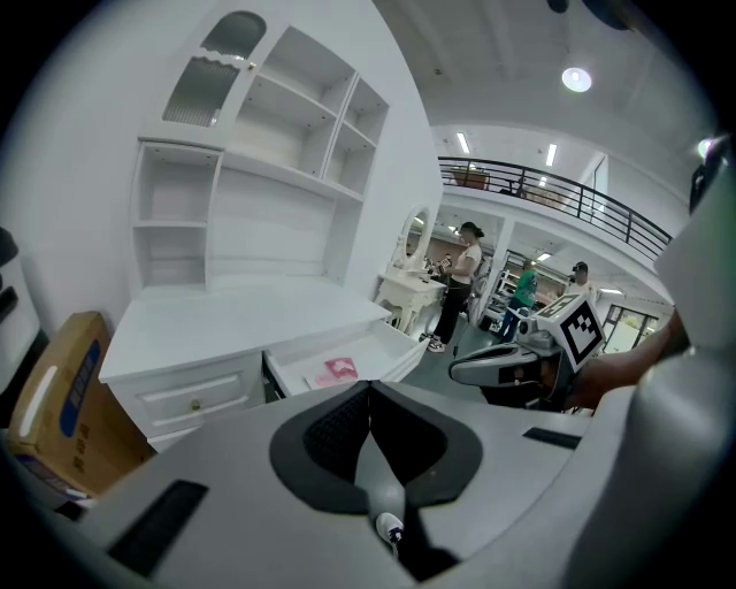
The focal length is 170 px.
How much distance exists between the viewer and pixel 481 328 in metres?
3.349

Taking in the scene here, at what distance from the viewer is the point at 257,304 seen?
1.872 feet

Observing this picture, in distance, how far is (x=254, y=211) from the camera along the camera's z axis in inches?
28.43

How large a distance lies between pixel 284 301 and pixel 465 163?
5383 mm

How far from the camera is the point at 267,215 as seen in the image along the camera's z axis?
0.779 m

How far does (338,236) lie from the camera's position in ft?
3.417

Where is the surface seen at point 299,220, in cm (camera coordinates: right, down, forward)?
(-38.7, -43.8, 91.6)

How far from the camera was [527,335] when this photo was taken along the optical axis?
179 millimetres

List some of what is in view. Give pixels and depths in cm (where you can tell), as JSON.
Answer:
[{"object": "cardboard box", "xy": [56, 391]}, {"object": "white counter", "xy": [231, 316], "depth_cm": 45.4}]

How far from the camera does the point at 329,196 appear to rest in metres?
0.934

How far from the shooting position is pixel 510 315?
2880 mm

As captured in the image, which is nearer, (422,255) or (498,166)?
(422,255)

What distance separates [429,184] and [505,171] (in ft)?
10.987

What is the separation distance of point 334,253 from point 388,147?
0.988 m

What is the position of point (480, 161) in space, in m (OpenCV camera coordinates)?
(2.839, -3.394, 3.265)

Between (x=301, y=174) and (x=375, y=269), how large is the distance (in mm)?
1146

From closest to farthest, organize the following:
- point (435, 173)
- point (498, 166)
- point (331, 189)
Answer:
point (331, 189) → point (435, 173) → point (498, 166)

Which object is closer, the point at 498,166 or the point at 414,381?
the point at 414,381
